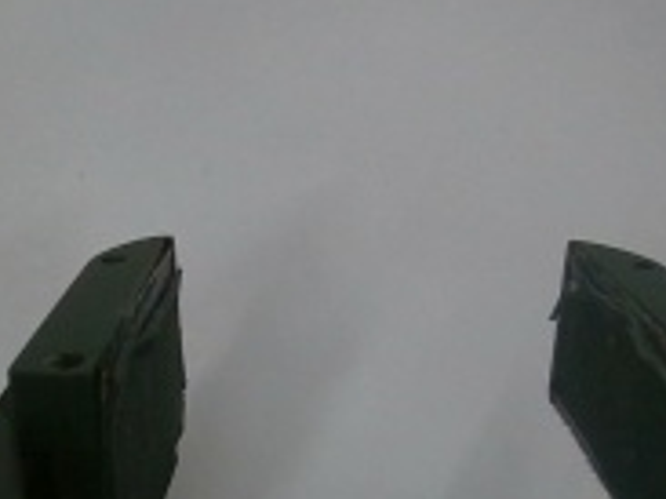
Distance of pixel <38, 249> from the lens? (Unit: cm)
14.4
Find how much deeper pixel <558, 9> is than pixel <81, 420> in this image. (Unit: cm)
13.1
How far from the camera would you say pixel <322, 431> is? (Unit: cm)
14.6
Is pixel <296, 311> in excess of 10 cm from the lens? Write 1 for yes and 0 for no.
1
